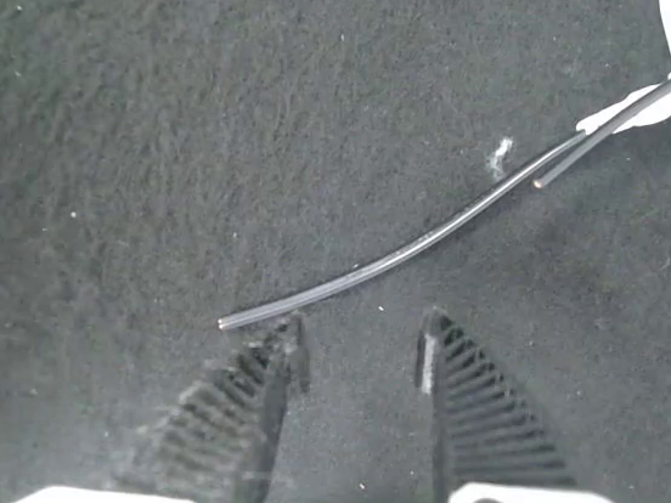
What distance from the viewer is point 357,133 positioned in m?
0.17

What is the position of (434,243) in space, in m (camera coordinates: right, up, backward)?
(0.032, 0.003, -0.180)

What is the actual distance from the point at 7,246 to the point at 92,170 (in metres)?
0.04

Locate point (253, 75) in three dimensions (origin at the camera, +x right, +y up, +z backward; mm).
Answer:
(-25, 53, -169)

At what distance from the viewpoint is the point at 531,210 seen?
18.0 centimetres

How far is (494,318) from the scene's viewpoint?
18.4 cm

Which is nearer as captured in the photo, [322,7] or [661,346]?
[322,7]

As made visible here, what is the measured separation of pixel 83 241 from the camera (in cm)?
17.3

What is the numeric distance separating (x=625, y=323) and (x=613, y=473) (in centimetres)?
5.4

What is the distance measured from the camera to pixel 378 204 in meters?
0.18

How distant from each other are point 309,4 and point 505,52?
0.06 m

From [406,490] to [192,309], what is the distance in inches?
3.77

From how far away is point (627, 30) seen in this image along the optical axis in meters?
0.17

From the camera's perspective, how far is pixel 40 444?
0.18m

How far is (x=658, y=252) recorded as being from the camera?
185 mm

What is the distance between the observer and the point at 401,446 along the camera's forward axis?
188 mm

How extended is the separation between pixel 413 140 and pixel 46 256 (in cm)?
12.0

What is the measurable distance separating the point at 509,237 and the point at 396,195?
0.132ft

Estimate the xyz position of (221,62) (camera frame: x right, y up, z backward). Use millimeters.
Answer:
(-34, 57, -168)
